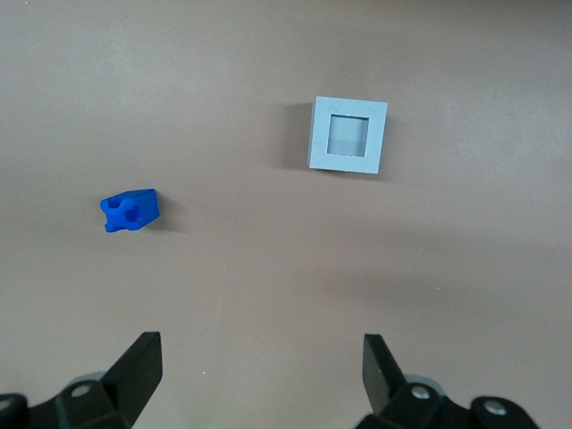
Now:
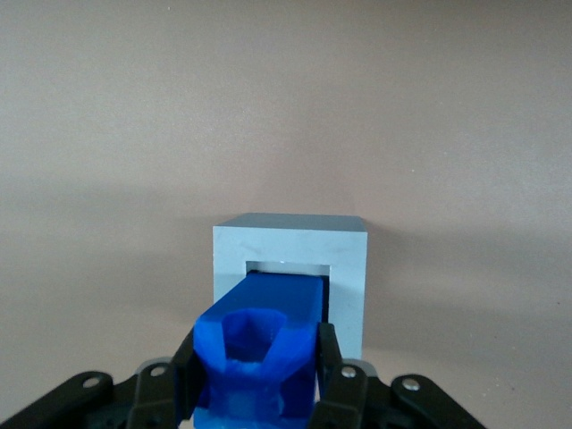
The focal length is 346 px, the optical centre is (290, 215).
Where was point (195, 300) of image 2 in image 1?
[277, 152]
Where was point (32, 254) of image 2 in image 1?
[176, 123]
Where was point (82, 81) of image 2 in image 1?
[217, 17]
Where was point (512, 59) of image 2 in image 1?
[453, 26]
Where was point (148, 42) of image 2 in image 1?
out of view
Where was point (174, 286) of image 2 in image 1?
[266, 144]
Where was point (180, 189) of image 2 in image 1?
[273, 86]
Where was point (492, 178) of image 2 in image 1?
[439, 89]
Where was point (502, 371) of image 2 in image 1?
[437, 192]
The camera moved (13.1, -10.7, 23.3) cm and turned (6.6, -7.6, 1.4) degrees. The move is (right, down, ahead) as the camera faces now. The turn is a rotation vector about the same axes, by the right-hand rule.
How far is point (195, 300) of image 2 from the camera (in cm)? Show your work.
Same point in image 1: (277, 152)
Lens distortion: small
Corrected for the turn = (277, 152) rotated by (-6.6, 7.6, -1.4) degrees = (322, 192)
Disparity in x = 322 − 195 = 127 px
Pixels from centre = 322 − 290 = 32 px
Depth = (focal length × move right − pixels from centre × move ahead) / disparity = (346 × 13.1 − 32 × 23.3) / 127 = (4532.6 − 745.6) / 127 = 3787 / 127 = 29.8 cm
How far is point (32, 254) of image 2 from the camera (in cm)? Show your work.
Same point in image 1: (176, 123)
Lens distortion: small
Corrected for the turn = (176, 123) rotated by (-6.6, 7.6, -1.4) degrees = (225, 169)
Disparity in x = 225 − 32 = 193 px
Pixels from centre = 225 − 290 = -65 px
Depth = (focal length × move right − pixels from centre × move ahead) / disparity = (346 × 13.1 − (-65) × 23.3) / 193 = (4532.6 − (-1514.5)) / 193 = 6047.1 / 193 = 31.3 cm
